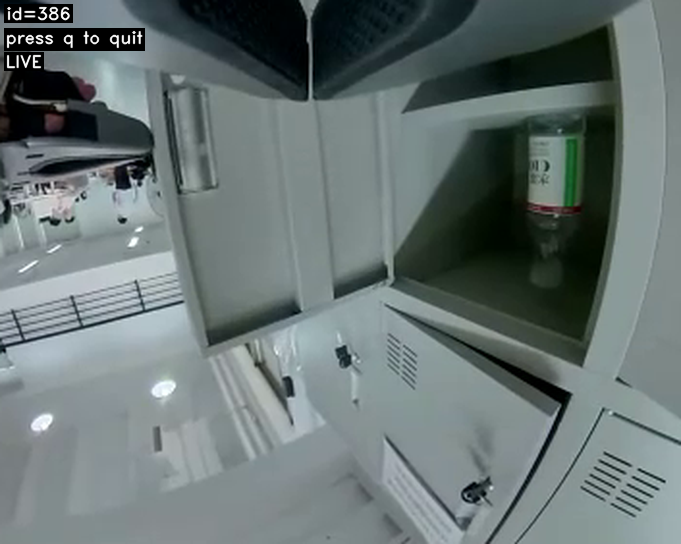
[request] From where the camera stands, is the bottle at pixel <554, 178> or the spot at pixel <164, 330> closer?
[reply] The bottle at pixel <554, 178>
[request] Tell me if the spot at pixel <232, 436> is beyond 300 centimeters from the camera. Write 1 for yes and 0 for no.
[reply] 1
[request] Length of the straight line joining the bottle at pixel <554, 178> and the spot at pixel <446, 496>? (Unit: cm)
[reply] 43.6 centimeters
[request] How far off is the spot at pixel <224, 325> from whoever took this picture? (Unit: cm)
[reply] 27.2 centimeters
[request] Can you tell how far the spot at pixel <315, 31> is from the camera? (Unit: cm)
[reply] 9.2 centimeters
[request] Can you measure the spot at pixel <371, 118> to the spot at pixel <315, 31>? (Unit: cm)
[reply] 26.3 centimeters
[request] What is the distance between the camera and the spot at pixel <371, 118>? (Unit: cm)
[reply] 33.2 centimeters
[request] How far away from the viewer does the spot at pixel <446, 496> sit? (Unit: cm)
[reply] 36.3 centimeters
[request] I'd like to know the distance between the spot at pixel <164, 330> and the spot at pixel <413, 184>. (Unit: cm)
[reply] 765.7 centimeters
